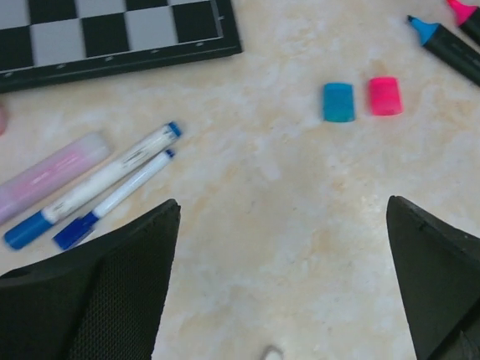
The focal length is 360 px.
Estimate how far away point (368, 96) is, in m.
0.32
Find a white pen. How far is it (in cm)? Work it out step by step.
Pixel: (79, 229)
Edge pixels: (59, 245), (174, 152)
Apparent span = √((174 − 59)² + (245 − 152)²) = 148 px
Real span ≈ 10.4 cm
Depth = focal length × real span ÷ apparent span = 360 × 10.4 ÷ 148 = 25.3 cm
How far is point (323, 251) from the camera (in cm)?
28.5
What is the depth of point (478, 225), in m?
0.30
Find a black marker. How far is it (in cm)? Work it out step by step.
Pixel: (441, 42)
Edge pixels: (443, 61), (459, 39)
Apparent span = √((459 − 443)² + (61 − 39)²) = 27 px
Real span ≈ 2.4 cm
Depth = focal length × real span ÷ apparent span = 360 × 2.4 ÷ 27 = 32.0 cm
